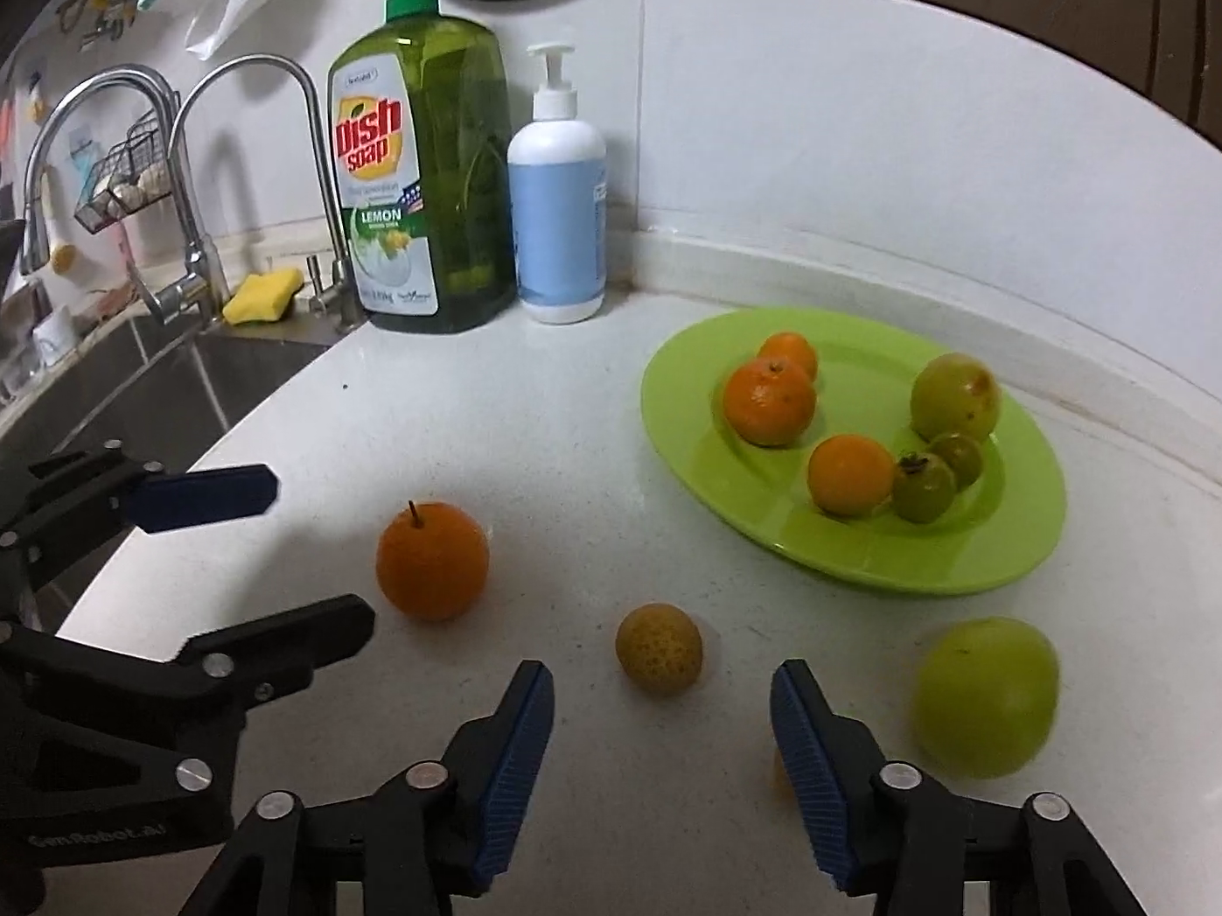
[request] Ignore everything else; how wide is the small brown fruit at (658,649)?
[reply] 2.5 cm.
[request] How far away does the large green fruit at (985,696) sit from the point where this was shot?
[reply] 12.2 cm.
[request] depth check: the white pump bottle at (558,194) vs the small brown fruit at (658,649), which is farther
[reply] The white pump bottle.
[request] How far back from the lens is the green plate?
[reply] 19.4 cm.
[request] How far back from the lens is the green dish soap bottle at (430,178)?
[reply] 24.4 cm.
